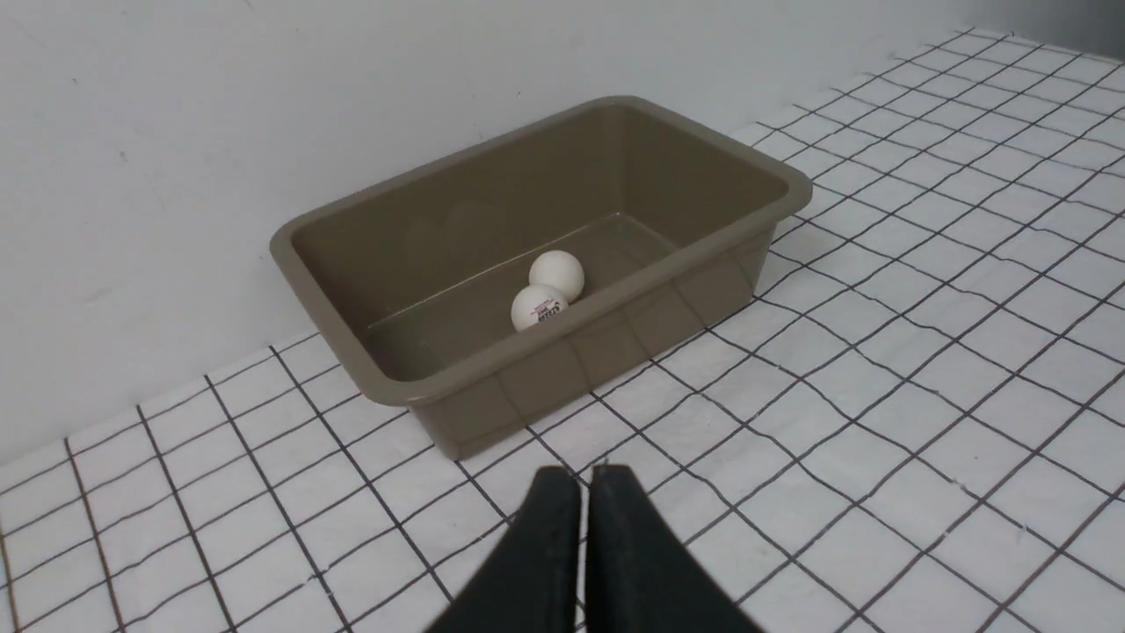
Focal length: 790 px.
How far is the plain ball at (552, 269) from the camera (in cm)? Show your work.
True size ≈ 4.0 cm
Endpoints: (534, 261), (583, 284)
Size in the image = √((583 − 534)² + (284 − 261)²) = 54 px
Depth = focal length × true size / size in the image = 790 × 4.0 / 54 = 58.5 cm
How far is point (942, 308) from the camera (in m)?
0.56
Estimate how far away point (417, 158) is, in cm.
59.7
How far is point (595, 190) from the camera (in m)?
0.66
